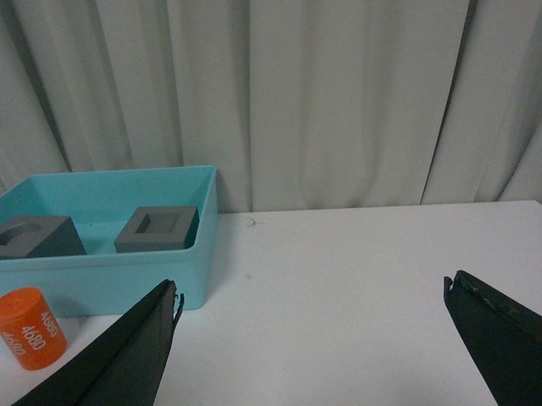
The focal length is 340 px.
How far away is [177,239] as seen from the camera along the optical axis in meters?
0.422

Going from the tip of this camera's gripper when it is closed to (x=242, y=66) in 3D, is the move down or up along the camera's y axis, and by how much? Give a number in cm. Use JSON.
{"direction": "up", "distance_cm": 23.2}

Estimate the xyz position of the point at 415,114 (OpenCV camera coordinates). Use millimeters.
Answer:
(228, -147, 533)

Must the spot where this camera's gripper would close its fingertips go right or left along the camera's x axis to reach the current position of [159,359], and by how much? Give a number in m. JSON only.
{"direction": "left", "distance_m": 0.038}

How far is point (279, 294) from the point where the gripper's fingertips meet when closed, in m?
0.368

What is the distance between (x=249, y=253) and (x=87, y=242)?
0.275 metres

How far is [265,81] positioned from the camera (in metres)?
0.494

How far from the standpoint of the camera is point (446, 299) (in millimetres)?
108

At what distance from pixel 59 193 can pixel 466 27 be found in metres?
0.690

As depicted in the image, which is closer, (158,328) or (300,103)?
(158,328)

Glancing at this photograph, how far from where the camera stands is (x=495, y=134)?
1.816 ft

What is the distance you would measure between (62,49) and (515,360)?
572 mm

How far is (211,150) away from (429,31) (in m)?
0.368

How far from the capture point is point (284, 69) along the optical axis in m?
0.486

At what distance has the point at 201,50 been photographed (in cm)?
47.5

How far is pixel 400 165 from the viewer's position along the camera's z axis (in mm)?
592

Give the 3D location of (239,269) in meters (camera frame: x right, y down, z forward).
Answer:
(-0.048, 0.092, 0.500)

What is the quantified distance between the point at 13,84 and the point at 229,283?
43.2cm

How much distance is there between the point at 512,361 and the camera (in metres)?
0.077

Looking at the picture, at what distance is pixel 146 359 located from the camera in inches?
3.21

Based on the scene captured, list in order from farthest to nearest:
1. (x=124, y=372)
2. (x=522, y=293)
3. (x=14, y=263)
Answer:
(x=522, y=293) > (x=14, y=263) > (x=124, y=372)

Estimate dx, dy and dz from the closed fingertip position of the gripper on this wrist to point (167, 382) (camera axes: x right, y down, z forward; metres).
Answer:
(-0.118, 0.162, 0.251)

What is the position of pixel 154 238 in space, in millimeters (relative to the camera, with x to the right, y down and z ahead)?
(-149, 39, 427)

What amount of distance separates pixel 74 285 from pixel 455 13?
0.595 metres

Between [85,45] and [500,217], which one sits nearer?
[85,45]

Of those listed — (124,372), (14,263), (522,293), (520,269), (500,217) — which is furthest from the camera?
(500,217)
